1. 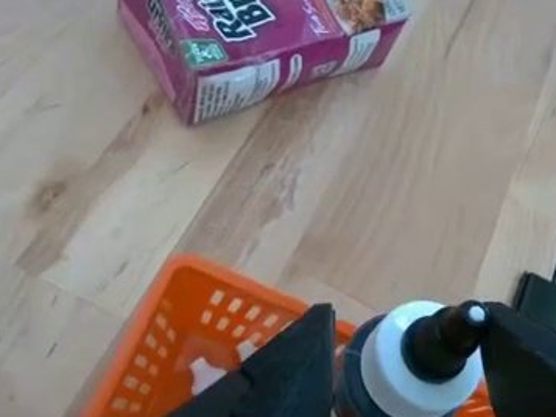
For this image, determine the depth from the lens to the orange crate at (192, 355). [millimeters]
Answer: 201
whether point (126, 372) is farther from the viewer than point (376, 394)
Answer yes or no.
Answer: yes
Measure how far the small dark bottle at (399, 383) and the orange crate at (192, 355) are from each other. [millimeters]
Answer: 114
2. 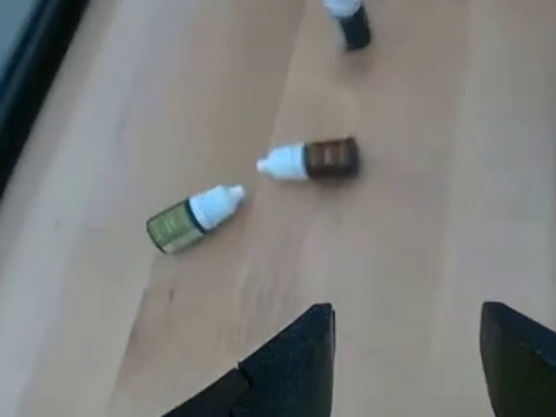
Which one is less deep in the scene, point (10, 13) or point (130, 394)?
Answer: point (130, 394)
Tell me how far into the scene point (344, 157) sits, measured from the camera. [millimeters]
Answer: 226
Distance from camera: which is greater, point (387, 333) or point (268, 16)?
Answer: point (268, 16)
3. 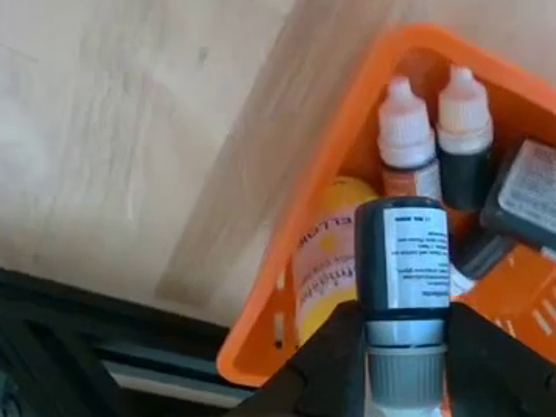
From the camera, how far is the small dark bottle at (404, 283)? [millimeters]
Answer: 93
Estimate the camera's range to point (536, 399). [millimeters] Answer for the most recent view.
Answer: 60
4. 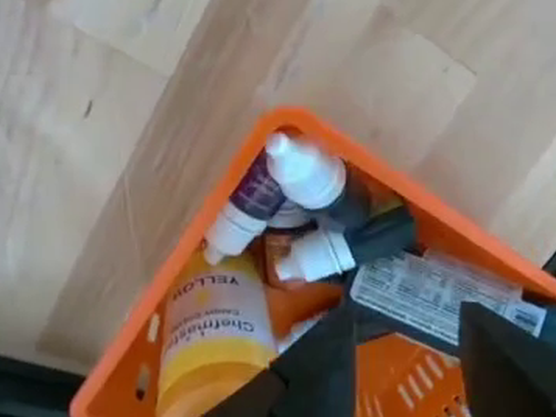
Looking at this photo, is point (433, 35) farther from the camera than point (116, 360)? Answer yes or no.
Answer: yes
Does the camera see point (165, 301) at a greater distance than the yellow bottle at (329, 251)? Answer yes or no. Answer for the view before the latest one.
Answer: yes
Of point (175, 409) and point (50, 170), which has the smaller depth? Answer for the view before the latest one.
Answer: point (50, 170)
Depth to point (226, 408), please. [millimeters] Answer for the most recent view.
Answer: 64
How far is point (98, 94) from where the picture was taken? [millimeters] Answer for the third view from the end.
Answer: 326
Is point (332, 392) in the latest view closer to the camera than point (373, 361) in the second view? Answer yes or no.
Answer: yes
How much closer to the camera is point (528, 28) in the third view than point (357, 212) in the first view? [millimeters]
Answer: 99
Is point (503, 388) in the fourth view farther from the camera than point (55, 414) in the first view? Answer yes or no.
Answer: no
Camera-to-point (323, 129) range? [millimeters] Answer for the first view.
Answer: 261
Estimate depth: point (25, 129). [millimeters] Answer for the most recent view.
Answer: 171
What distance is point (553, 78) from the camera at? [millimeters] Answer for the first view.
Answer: 312
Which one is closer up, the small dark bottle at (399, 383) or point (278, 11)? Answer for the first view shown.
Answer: small dark bottle at (399, 383)
